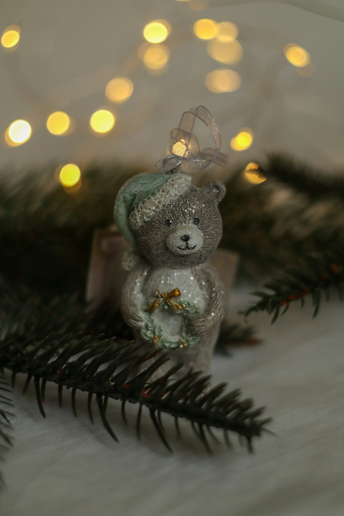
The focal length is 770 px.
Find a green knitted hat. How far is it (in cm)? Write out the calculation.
Pixel: (146, 199)
Opposite edges: (116, 223), (179, 173)
Span in the image = √((179 − 116)² + (223 − 173)²) = 80 px
Physical span ≈ 3.5 cm
Distance from the camera = focal length × physical span ÷ span in the image = 770 × 3.5 ÷ 80 = 33.7 cm
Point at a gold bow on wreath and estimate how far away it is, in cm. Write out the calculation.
Pixel: (167, 301)
Opposite edges: (147, 306), (184, 304)
Span in the image = √((184 − 147)² + (306 − 304)²) = 37 px
Physical span ≈ 1.6 cm
Distance from the camera = focal length × physical span ÷ span in the image = 770 × 1.6 ÷ 37 = 33.3 cm
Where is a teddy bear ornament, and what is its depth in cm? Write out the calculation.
Pixel: (174, 250)
Opposite edges: (176, 376), (186, 112)
Span in the image = √((186 − 176)² + (376 − 112)²) = 264 px
Physical span ≈ 11.4 cm
Distance from the camera = focal length × physical span ÷ span in the image = 770 × 11.4 ÷ 264 = 33.2 cm
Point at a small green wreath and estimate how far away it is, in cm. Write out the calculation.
Pixel: (157, 328)
Opposite edges: (168, 292), (168, 347)
Span in the image = 347 − 292 = 55 px
Physical span ≈ 2.4 cm
Distance from the camera = focal length × physical span ÷ span in the image = 770 × 2.4 ÷ 55 = 33.6 cm
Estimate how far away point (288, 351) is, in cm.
38.0
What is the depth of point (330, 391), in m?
0.338
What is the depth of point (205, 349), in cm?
34.0
